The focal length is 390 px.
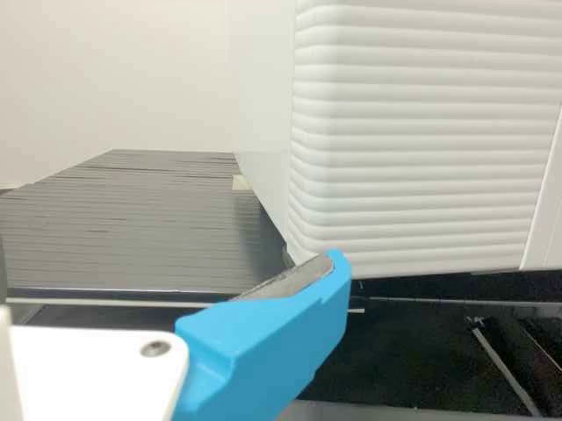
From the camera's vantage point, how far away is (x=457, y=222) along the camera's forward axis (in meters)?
0.154

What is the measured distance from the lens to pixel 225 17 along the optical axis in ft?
1.865
